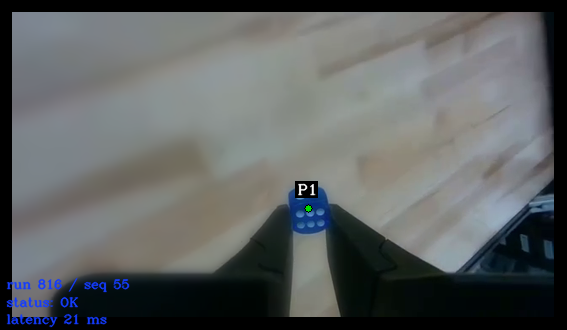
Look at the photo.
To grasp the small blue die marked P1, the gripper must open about 0.015 m.
